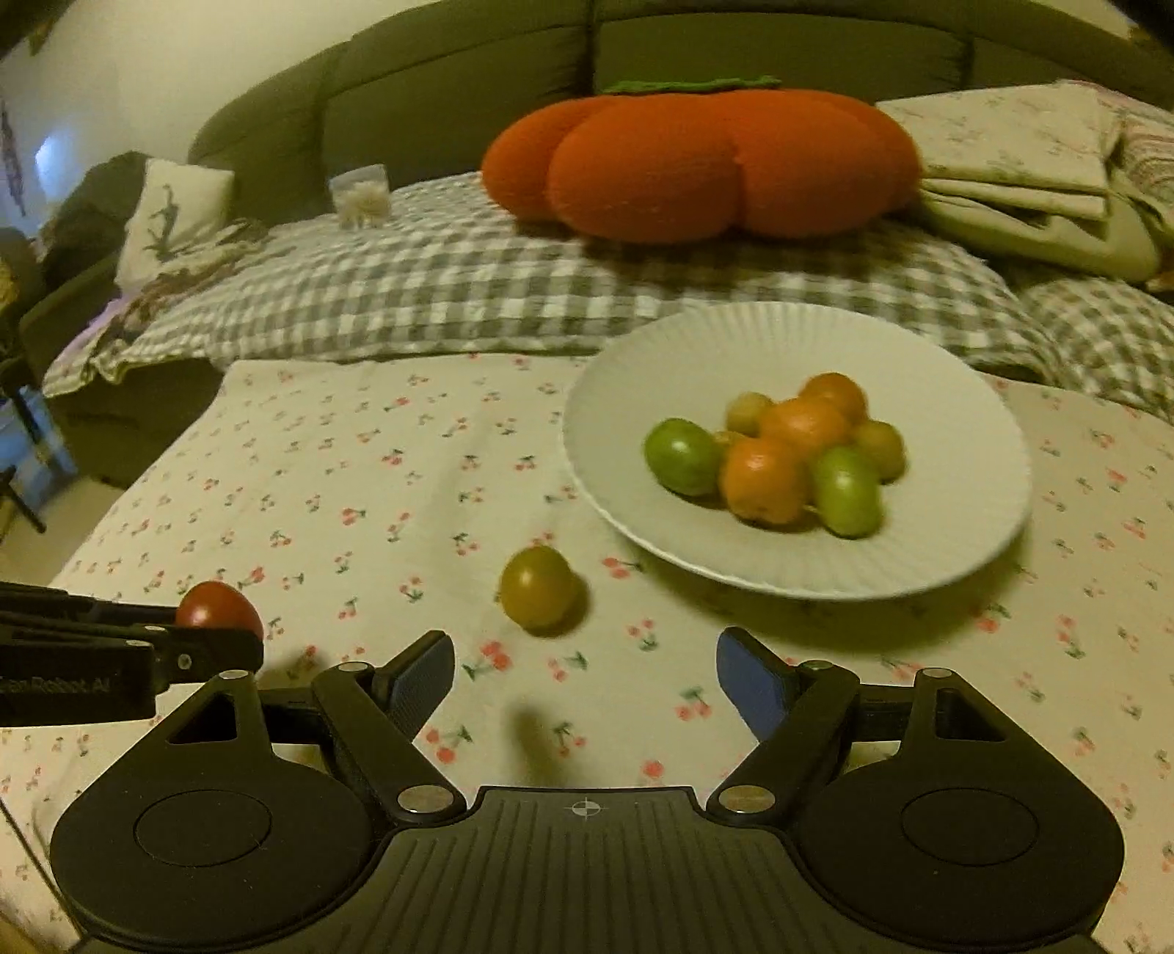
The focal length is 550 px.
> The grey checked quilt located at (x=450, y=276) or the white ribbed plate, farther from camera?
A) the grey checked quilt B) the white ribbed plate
A)
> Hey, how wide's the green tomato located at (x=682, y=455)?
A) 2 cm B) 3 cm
B)
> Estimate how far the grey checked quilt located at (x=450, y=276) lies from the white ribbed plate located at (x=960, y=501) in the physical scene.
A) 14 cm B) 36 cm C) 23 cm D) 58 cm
B)
